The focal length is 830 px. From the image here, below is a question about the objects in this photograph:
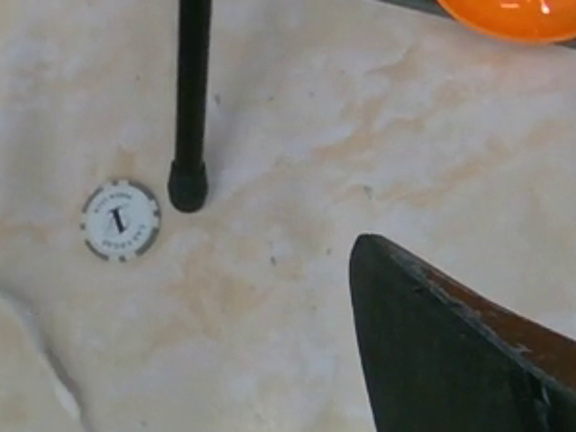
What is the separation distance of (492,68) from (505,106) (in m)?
0.019

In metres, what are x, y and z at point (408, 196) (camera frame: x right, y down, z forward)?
(0.051, -0.009, 0.380)

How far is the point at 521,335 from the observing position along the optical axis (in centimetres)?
10.5

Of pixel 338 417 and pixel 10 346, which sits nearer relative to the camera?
pixel 338 417

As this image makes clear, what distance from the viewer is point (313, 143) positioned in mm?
391

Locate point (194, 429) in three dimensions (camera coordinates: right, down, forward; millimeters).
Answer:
(-42, 93, 372)

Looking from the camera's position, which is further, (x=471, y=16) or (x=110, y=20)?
(x=110, y=20)

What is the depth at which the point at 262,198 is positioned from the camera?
0.389 metres

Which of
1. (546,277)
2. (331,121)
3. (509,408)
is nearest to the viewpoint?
(509,408)

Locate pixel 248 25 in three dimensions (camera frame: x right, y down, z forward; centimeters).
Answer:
(-2.0, -9.5, 40.9)

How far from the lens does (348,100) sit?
393 mm

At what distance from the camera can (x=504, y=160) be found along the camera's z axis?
37.7 centimetres

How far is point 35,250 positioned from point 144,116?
0.282 ft

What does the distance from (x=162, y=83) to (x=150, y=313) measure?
11.4 centimetres

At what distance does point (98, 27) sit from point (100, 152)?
0.069 m

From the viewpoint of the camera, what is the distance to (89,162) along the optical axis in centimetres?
40.7

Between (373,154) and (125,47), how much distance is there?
0.138 meters

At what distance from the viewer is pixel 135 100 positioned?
0.410 metres

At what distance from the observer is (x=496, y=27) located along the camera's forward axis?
1.195ft

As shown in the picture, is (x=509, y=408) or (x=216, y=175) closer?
(x=509, y=408)

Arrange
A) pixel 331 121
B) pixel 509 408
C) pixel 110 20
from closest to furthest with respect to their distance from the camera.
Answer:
pixel 509 408, pixel 331 121, pixel 110 20

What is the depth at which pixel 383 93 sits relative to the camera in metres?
0.391
